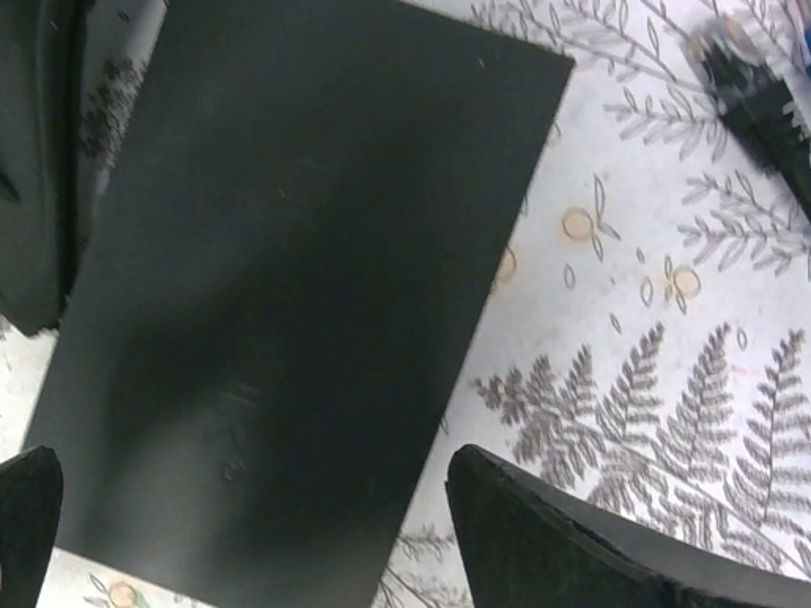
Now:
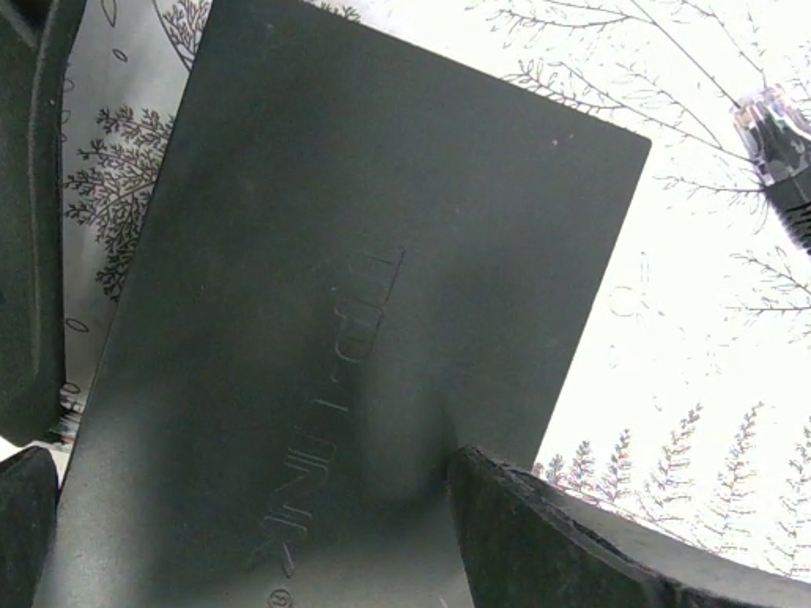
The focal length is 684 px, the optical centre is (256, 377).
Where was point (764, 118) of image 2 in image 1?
[711, 48]
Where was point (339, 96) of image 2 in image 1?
[287, 29]
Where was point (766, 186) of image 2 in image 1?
[721, 114]
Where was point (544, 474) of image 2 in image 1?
[502, 390]
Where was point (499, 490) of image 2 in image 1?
on the gripper
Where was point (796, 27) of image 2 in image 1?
out of view
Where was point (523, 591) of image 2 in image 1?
on the gripper
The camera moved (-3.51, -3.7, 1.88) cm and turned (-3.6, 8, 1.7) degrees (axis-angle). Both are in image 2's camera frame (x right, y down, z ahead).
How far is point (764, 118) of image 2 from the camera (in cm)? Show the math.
In image 1: (711, 48)
Lens distortion: small
With the camera's turn undone = (711, 48) rotated by (3.6, -8, -1.7) degrees = (586, 10)
Shift in x = 586 - 764 = -178 px
Pixels from centre = 586 - 256 = 330 px
Depth = (focal length × move right - pixels from centre × move ahead) / shift = (684 × (-3.51) - 330 × 1.88) / (-178) = (-2400.84 - 620.4) / (-178) = -3021.24 / (-178) = 17.0 cm
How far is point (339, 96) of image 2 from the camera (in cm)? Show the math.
In image 1: (287, 29)
Lens distortion: small
With the camera's turn undone = (287, 29) rotated by (3.6, -8, -1.7) degrees = (179, -28)
Shift in x = 179 - 339 = -160 px
Pixels from centre = 179 - 256 = -77 px
Depth = (focal length × move right - pixels from centre × move ahead) / shift = (684 × (-3.51) - (-77) × 1.88) / (-160) = (-2400.84 - (-144.76)) / (-160) = -2256.08 / (-160) = 14.1 cm
